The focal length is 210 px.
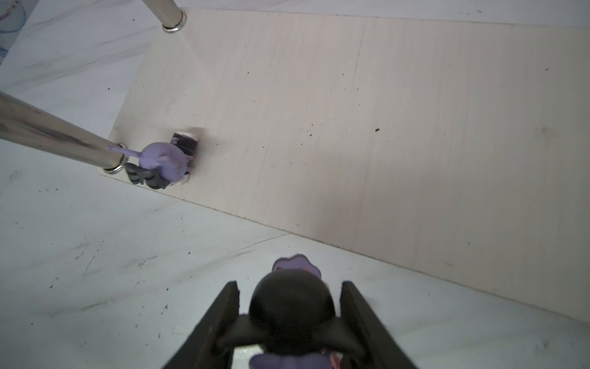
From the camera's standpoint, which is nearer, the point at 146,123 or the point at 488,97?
the point at 488,97

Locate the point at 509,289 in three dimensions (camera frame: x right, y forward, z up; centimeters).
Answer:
(13.9, 12.9, -6.8)

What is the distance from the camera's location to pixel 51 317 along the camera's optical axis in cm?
24.9

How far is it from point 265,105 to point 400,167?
125mm

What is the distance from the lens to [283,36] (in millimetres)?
206

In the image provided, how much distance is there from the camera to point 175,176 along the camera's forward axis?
160 mm

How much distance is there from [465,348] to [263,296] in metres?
0.211

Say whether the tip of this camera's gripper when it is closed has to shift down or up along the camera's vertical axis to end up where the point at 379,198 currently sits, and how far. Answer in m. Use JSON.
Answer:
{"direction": "up", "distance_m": 0.034}

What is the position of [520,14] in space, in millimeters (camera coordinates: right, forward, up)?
(267, 236, 171)

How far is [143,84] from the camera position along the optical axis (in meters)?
0.226

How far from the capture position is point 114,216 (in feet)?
0.877

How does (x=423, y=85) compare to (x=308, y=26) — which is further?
(x=308, y=26)

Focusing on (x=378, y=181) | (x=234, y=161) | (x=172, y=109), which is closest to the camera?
(x=378, y=181)

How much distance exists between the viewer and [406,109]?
0.167m

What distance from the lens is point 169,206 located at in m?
0.257

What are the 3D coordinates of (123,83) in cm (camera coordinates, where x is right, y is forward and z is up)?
(-25.7, 32.2, 13.3)

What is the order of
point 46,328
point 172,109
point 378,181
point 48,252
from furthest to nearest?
1. point 48,252
2. point 46,328
3. point 172,109
4. point 378,181

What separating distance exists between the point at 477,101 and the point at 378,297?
6.95 inches

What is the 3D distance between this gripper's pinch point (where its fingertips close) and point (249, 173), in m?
0.103

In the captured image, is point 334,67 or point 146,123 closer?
point 334,67

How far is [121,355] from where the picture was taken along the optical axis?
224 millimetres

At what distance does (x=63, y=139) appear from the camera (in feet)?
0.512

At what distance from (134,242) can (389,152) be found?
0.299 meters

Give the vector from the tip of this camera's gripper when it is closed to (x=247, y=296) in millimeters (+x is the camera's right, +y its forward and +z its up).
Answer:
(-41, 122, -70)

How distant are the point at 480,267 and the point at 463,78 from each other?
0.434 feet

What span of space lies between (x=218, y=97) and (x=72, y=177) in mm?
270

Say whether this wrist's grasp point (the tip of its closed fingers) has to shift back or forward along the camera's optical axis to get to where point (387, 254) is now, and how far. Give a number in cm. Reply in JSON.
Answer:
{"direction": "forward", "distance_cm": 5.1}
